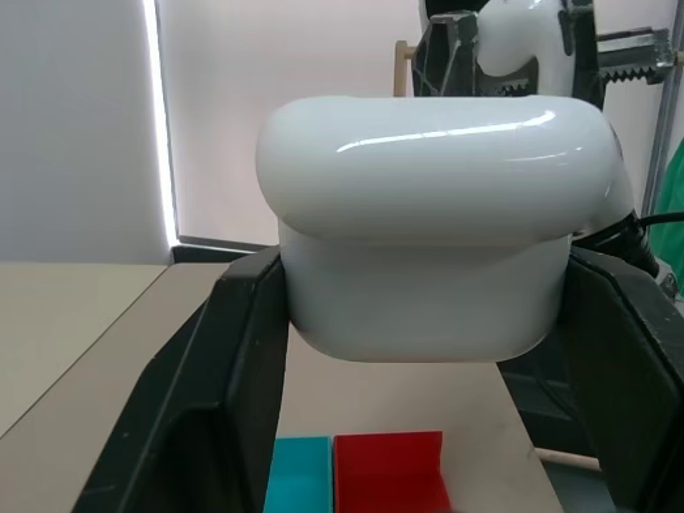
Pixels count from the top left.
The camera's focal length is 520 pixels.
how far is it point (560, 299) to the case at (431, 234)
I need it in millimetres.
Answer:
33 mm.
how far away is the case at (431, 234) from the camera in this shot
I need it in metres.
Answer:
0.076 m.
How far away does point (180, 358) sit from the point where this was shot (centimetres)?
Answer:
6.7 cm.
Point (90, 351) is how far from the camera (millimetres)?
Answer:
492 mm.
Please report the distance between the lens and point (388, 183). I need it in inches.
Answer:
2.8 in.
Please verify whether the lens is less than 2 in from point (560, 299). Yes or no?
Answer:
No.
